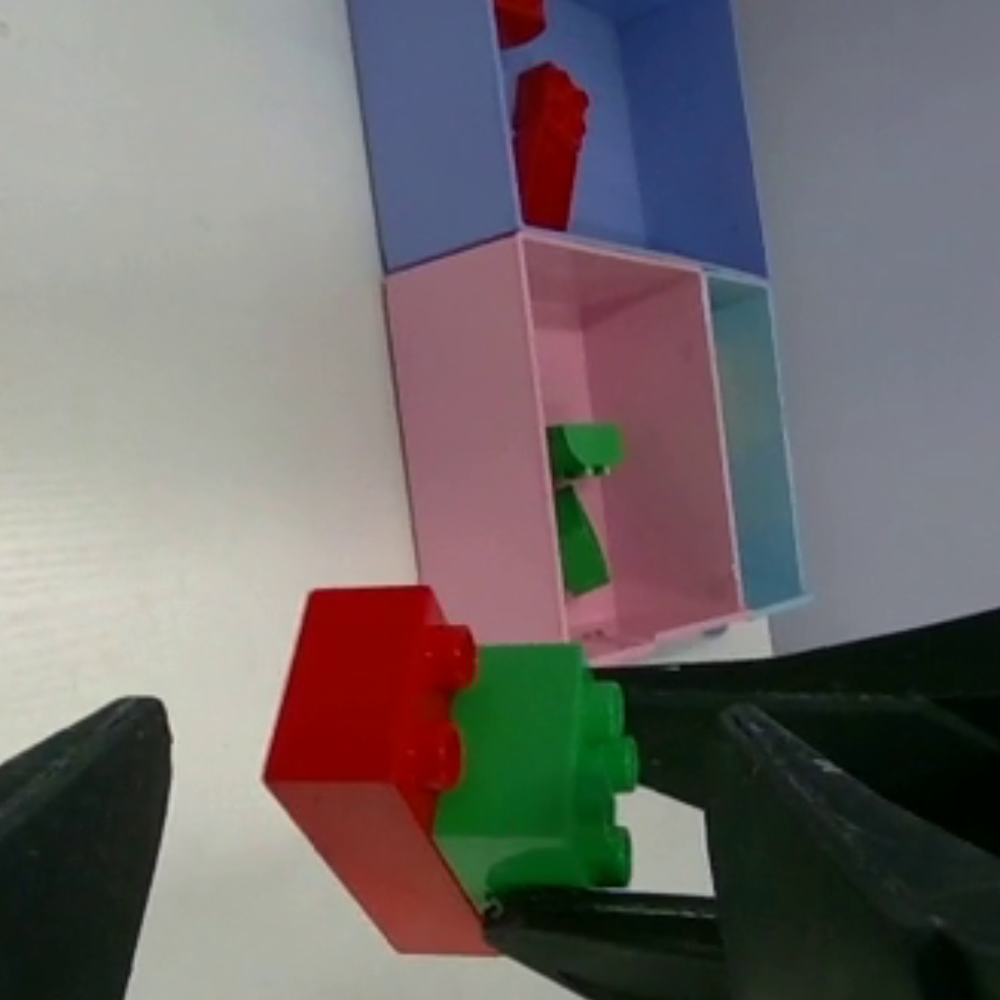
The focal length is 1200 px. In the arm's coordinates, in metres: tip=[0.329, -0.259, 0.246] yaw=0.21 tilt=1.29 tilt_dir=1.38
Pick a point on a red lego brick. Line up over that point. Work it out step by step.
Red lego brick: pixel (367, 754)
Going straight down, the gripper lands at: (372, 731)
Gap right in the image ≈ -0.001 m
Gap up in the image ≈ -0.003 m
Image right, in the arm's axes = (cos(yaw), sin(yaw)) = (cos(0.21), sin(0.21)) = (0.978, 0.208)
Image up, in the arm's axes = (-sin(yaw), cos(yaw)) = (-0.208, 0.978)
Move = gap right × image right + gap up × image up = -0.001 × (0.978, 0.208) + (-0.003) × (-0.208, 0.978) = (0.000, -0.003) m
New position = tip + move = (0.329, -0.259) + (0.000, -0.003) = (0.329, -0.262) m
Length of the move = √(0.000² + (-0.003)²) = 0.003 m
Lined up to begin with (within 0.02 m)? 0.003 < 0.02, so yes
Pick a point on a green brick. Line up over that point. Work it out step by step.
Green brick: pixel (528, 818)
Going straight down, the gripper lands at: (372, 731)
Gap right in the image ≈ 0.019 m
Gap up in the image ≈ -0.011 m
Image right, in the arm's axes = (cos(yaw), sin(yaw)) = (cos(0.21), sin(0.21)) = (0.978, 0.208)
Image up, in the arm's axes = (-sin(yaw), cos(yaw)) = (-0.208, 0.978)
Move = gap right × image right + gap up × image up = 0.019 × (0.978, 0.208) + (-0.011) × (-0.208, 0.978) = (0.021, -0.007) m
New position = tip + move = (0.329, -0.259) + (0.021, -0.007) = (0.350, -0.266) m
Length of the move = √(0.021² + (-0.007)²) = 0.022 m
Lined up to begin with (within 0.02 m)? 0.022 ≥ 0.02, so no
